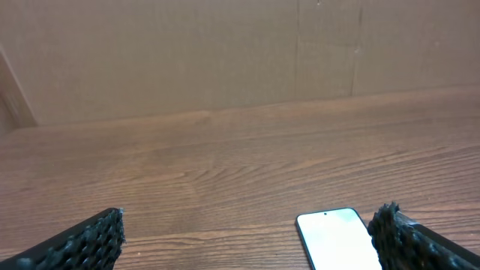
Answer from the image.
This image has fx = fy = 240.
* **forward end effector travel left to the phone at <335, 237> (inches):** 4.8
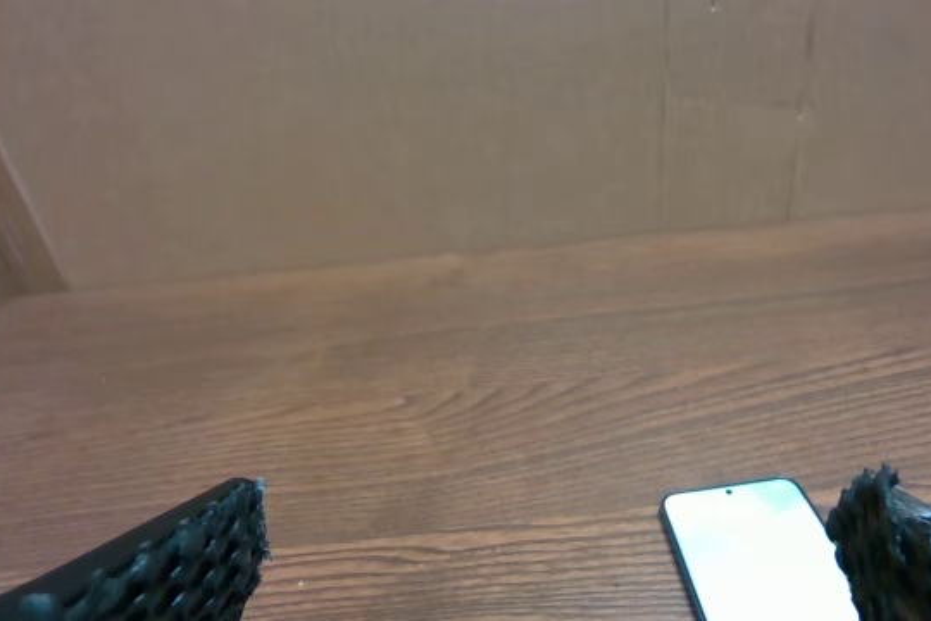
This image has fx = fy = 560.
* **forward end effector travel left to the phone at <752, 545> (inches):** 4.8
